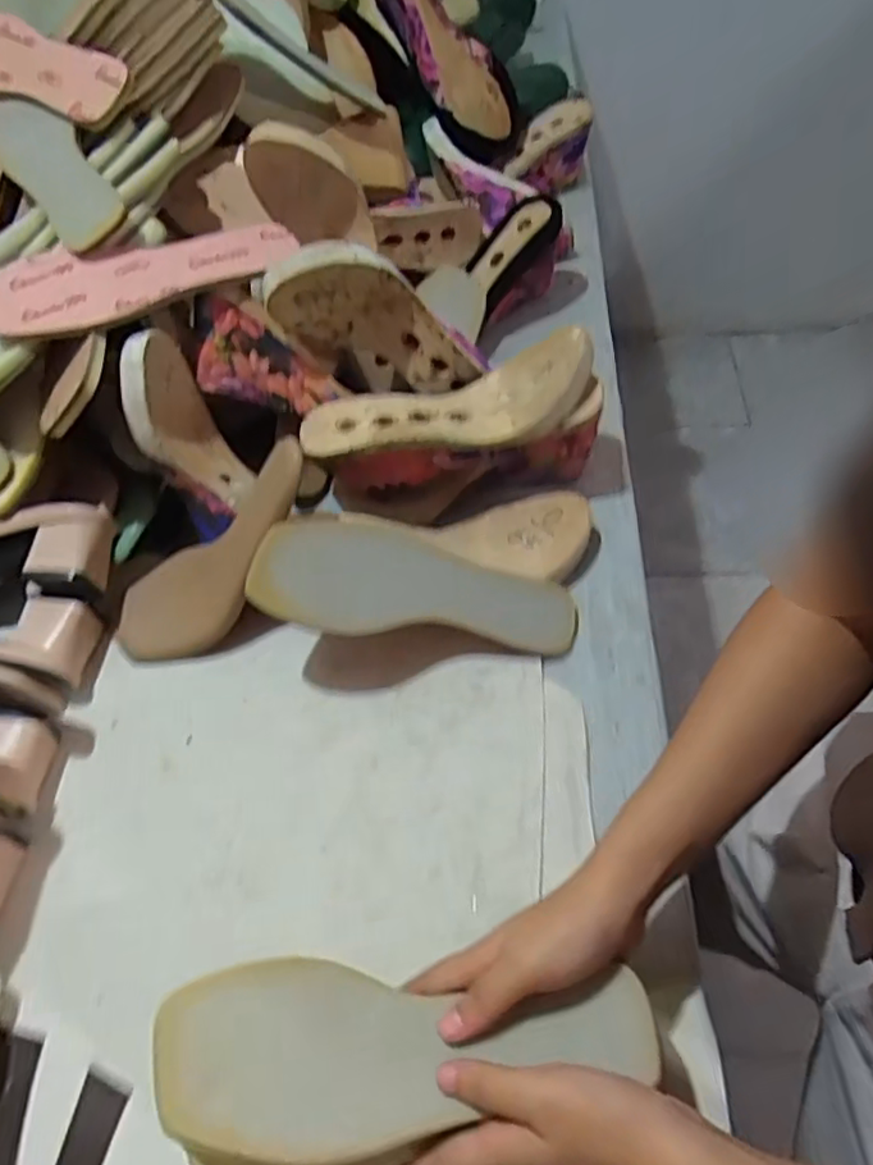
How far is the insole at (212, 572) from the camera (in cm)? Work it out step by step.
Edge pixels: (116, 641), (302, 456)
True size ≈ 20.8 cm
Apparent size = √((302 − 116)² + (641 − 456)²) = 262 px
Focal length ≈ 740 px
Distance = focal length × true size / apparent size = 740 × 20.8 / 262 = 58.7 cm
